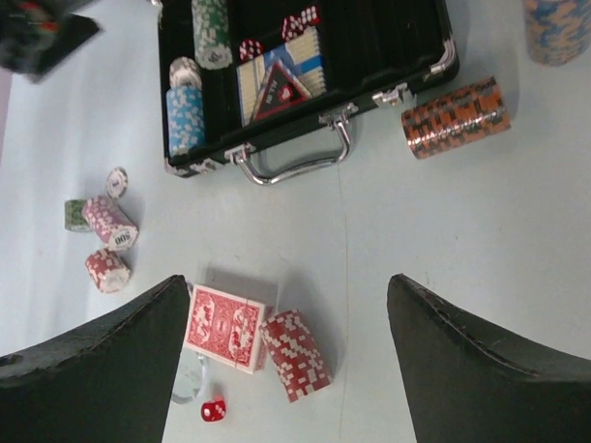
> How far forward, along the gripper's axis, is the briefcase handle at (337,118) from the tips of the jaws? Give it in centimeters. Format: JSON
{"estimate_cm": 21.1}
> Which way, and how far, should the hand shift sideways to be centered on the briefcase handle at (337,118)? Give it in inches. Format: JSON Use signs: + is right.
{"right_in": 1.6}
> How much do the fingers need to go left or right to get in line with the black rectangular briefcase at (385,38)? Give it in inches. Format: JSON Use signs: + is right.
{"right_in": 3.1}
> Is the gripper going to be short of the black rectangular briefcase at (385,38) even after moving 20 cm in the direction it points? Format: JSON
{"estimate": true}
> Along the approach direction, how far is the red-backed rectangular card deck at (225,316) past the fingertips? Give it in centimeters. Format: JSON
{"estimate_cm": 11.0}
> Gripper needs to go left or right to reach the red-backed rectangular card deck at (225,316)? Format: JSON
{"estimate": "left"}
